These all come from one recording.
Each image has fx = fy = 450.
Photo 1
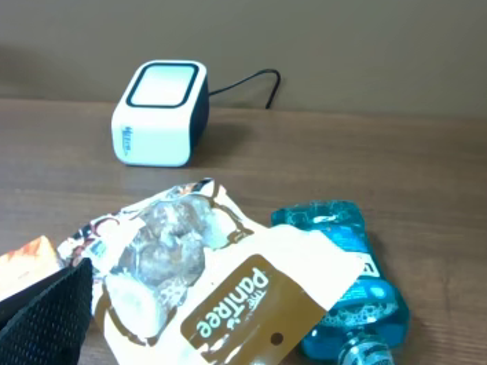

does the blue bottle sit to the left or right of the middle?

right

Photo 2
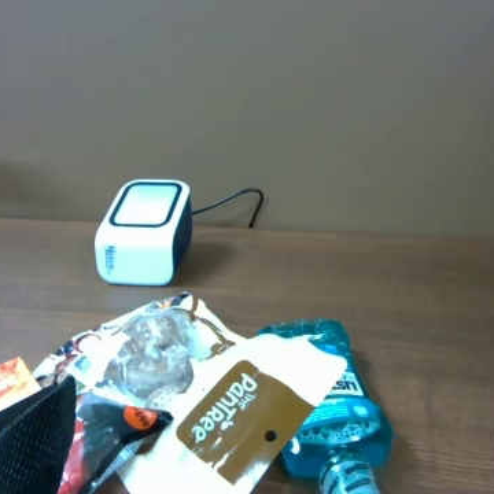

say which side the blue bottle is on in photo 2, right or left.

right

